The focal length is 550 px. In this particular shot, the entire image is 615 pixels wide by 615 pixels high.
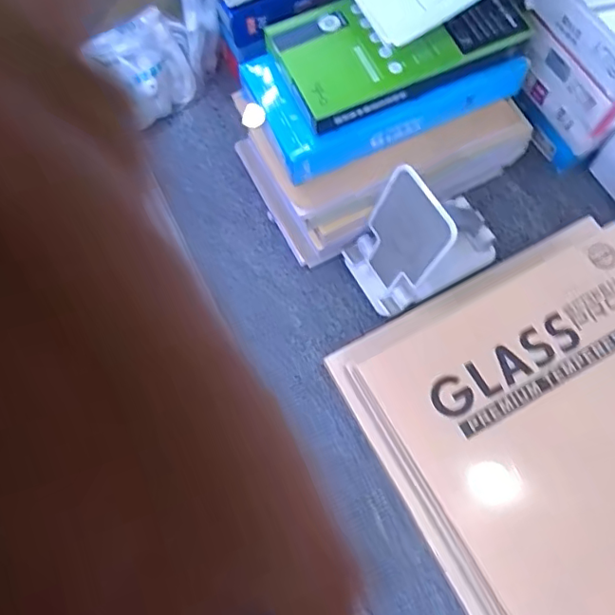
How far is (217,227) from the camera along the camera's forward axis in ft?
1.52

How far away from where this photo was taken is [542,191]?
46.9 centimetres

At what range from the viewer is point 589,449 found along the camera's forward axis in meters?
0.33

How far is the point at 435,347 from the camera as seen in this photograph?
1.130ft

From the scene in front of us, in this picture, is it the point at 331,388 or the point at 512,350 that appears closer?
the point at 512,350

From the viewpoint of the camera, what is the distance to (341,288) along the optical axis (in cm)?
44.0

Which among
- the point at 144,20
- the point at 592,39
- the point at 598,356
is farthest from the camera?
the point at 144,20

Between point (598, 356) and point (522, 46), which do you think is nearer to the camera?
point (598, 356)

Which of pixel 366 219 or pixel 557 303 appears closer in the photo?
pixel 557 303

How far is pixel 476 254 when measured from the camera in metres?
0.44

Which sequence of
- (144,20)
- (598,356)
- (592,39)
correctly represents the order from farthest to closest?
(144,20) → (592,39) → (598,356)

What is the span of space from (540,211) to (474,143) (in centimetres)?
9.2

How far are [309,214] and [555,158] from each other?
0.23m

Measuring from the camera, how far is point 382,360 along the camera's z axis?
0.35 meters

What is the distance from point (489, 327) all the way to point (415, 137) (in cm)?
16.7

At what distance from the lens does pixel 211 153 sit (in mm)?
491

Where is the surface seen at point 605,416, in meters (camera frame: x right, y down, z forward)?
(0.177, 0.065, 0.328)

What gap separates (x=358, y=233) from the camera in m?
0.44

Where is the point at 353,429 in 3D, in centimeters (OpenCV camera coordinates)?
(3.4, 8.9, 40.3)

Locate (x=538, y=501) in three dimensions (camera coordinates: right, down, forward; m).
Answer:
(0.135, 0.113, 0.322)

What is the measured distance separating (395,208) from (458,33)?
0.13m

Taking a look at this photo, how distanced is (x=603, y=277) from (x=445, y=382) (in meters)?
0.13

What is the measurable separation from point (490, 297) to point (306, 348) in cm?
14.3
